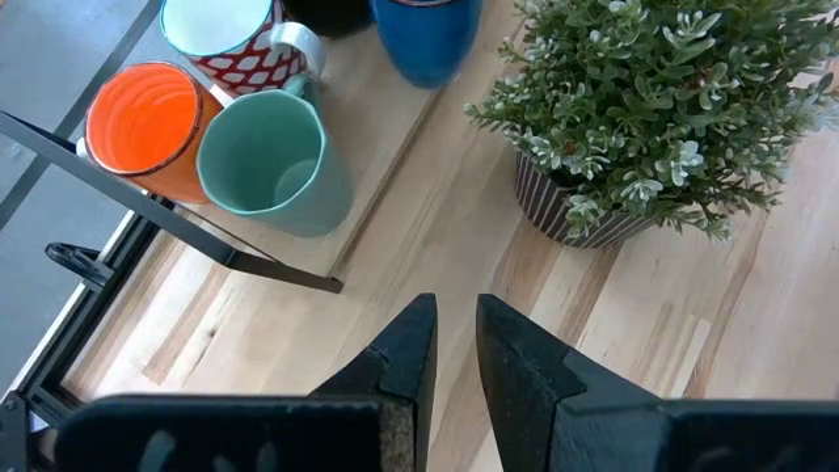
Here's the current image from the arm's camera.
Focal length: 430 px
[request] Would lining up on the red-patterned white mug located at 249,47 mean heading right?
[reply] no
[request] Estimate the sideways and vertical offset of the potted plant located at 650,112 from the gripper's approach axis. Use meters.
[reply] The in-plane displacement from the gripper axis to the potted plant located at 650,112 amounts to 0.096 m to the right and 0.044 m up.
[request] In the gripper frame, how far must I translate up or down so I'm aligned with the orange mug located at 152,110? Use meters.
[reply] For the arm to point straight at the orange mug located at 152,110, its up/down shift in the end effector's frame is 0.039 m up.
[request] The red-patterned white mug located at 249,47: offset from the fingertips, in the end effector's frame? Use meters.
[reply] Shift 0.131 m to the left, 0.081 m up and 0.224 m forward.
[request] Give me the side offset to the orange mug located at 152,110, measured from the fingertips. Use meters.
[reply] Approximately 0.207 m to the left.
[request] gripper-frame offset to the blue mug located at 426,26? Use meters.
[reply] In the end effector's frame, the offset from the fingertips to the blue mug located at 426,26 is 0.008 m to the left, 0.097 m up and 0.253 m forward.
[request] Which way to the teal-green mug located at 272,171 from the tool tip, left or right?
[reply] Left, judging by the image.
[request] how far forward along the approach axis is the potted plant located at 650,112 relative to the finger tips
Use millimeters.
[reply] I'd say 109 mm.
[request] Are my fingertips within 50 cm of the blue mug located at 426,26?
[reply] yes
